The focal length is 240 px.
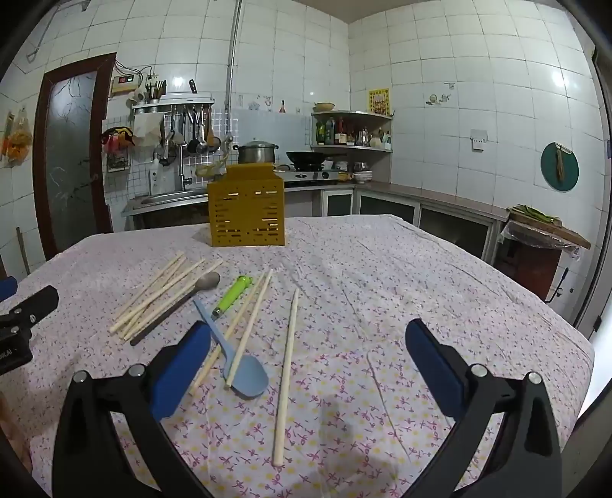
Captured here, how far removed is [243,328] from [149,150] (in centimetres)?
160.6

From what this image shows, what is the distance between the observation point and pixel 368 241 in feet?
1.59

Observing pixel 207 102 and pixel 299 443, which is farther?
pixel 207 102

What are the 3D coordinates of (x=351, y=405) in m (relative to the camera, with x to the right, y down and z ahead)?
(0.033, 0.114, 0.146)

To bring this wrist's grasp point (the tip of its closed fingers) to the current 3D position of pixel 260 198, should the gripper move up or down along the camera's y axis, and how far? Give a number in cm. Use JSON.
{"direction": "up", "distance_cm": 13.9}

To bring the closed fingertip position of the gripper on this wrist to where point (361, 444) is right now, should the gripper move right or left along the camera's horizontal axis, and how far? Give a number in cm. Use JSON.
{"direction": "right", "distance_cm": 3.5}

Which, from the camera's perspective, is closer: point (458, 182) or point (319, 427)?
point (319, 427)

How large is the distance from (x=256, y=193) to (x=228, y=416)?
1.247 ft

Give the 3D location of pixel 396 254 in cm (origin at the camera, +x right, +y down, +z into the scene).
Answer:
(16.9, 0.5, 42.3)

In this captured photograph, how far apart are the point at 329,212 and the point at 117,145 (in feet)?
5.13

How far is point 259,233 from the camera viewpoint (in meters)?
0.46

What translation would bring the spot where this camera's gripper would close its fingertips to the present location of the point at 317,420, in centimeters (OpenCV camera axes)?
(0.6, 8.2, 0.6)

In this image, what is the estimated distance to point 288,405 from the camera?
0.486ft

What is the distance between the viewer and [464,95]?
48.47 inches

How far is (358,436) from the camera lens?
12.1cm

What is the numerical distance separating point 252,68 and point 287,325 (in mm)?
2006

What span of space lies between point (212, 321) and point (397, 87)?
7.678ft

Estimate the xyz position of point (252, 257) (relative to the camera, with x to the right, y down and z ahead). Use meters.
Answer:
(-0.097, 0.010, 0.412)

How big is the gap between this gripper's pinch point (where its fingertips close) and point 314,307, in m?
0.15

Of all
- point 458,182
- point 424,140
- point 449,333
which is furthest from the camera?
point 424,140

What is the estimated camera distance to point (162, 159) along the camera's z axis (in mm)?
1063

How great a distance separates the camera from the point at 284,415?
137 mm

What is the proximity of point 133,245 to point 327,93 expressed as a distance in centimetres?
223.7

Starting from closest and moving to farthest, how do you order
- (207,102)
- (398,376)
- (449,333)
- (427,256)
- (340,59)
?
(398,376), (449,333), (427,256), (207,102), (340,59)

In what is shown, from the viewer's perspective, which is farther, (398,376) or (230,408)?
(398,376)

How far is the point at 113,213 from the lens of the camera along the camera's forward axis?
1196mm

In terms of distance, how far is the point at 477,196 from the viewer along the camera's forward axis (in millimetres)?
1425
